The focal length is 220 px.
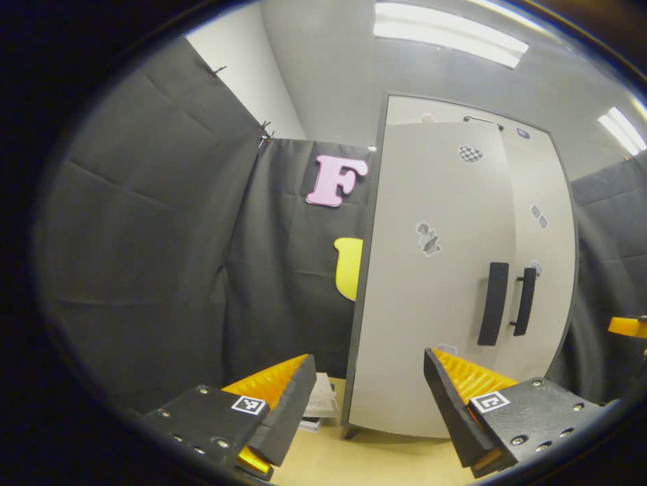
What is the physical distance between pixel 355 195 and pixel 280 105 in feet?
5.402

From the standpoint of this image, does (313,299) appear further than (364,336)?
Yes

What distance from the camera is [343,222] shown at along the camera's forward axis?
1106 mm

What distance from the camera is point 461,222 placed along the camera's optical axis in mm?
336

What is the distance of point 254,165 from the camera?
1145 millimetres

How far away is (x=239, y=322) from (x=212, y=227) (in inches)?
20.23

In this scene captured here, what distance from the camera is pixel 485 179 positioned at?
31.6 centimetres

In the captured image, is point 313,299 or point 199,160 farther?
point 313,299

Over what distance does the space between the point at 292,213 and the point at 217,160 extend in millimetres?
499

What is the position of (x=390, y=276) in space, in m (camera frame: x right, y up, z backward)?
(0.127, -0.074, -0.393)

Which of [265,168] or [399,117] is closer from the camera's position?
[399,117]

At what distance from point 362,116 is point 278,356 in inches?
110.05

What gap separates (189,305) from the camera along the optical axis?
28.92 inches

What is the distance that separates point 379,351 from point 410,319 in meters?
0.099

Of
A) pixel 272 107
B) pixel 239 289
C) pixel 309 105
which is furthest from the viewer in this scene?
pixel 309 105

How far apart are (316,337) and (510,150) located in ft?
3.719

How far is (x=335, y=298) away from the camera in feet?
3.310

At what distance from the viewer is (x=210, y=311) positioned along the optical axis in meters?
0.843

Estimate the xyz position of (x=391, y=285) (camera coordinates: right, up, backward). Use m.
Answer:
(0.127, -0.091, -0.389)

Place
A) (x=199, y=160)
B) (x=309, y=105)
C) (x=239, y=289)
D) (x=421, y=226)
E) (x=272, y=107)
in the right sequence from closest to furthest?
(x=421, y=226) → (x=199, y=160) → (x=239, y=289) → (x=272, y=107) → (x=309, y=105)

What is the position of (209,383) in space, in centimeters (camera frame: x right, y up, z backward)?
(-58.3, -72.3, -71.0)

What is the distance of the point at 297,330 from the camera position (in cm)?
96.0

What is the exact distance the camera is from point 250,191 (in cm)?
110.0
